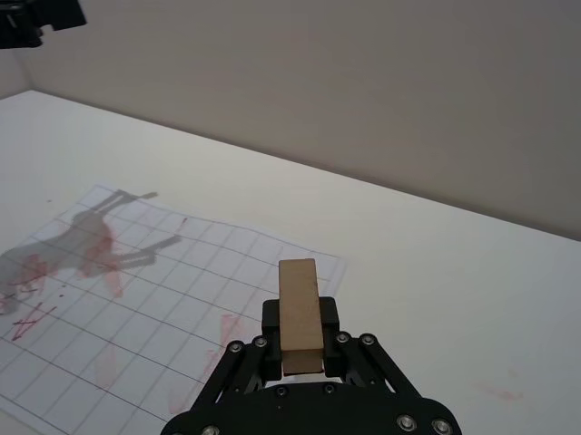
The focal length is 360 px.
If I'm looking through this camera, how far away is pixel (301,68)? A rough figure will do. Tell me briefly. The estimated depth of pixel (301,68) from the camera is 36cm.
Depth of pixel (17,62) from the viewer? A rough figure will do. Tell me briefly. Pixel (17,62) appears at a camera distance of 53cm.
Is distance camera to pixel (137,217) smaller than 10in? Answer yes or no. No
